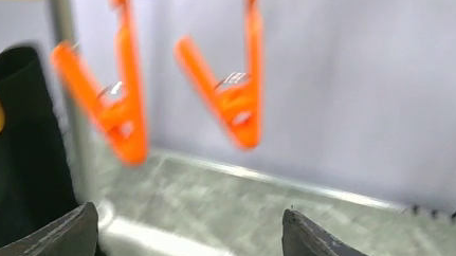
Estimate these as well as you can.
(1) Left or right of the gripper: the orange clip at [233, 97]?
Solution: Right
